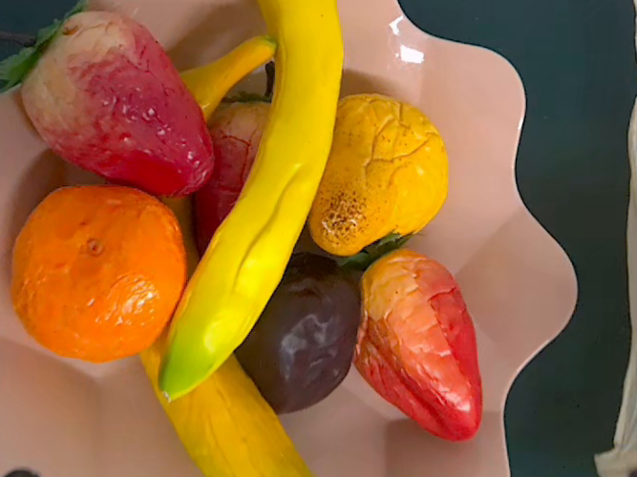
<question>Poking the long yellow banana @ (276, 114) so it drifts toward the red strawberry @ (118, 114): right or left side, as the camera sees it?</question>
<answer>Right</answer>
<question>Which is safer from a crop that removes the bottom part of the photo, the dark brown-purple fruit @ (309, 328) or the long yellow banana @ (276, 114)?</question>
<answer>The long yellow banana</answer>
<question>Suppose the long yellow banana @ (276, 114) and the red strawberry @ (118, 114) trade spots. Would the long yellow banana @ (276, 114) then be the one farther right in the image?</question>
<answer>No</answer>
